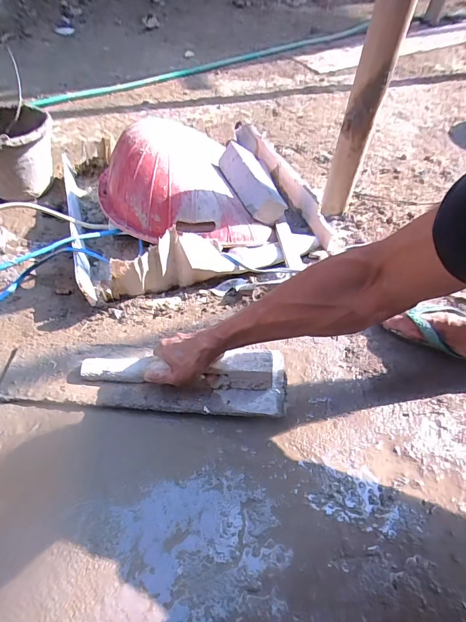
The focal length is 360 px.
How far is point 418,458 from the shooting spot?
1.716ft

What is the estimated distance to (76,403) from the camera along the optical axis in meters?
0.557

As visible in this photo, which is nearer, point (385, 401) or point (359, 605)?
point (359, 605)

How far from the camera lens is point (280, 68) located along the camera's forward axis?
1735 millimetres

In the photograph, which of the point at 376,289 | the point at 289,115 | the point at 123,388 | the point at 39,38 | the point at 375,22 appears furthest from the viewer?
the point at 39,38

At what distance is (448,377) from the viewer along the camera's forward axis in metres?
0.629

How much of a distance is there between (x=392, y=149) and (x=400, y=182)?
192 mm

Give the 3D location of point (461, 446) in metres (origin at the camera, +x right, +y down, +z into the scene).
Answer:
(0.351, 0.213, 0.538)

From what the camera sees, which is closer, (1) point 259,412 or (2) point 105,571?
(2) point 105,571

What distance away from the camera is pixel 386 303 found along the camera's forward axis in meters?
0.362

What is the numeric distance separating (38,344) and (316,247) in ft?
2.039

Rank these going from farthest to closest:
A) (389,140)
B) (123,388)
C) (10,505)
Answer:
(389,140) > (123,388) > (10,505)

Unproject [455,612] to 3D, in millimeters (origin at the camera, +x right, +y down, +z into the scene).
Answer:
(272, 368, 389)

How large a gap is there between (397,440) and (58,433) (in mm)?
531

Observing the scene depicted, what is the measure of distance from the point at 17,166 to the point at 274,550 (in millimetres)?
1025

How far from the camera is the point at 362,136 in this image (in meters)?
0.819

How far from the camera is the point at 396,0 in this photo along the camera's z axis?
648mm

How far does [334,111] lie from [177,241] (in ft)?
3.172

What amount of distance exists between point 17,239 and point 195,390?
62.2cm

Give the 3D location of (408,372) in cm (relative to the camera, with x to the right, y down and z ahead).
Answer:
(30.8, 11.4, 63.5)

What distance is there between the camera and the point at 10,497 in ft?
1.519

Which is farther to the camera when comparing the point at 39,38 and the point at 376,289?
the point at 39,38

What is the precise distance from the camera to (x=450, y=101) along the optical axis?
1440 mm
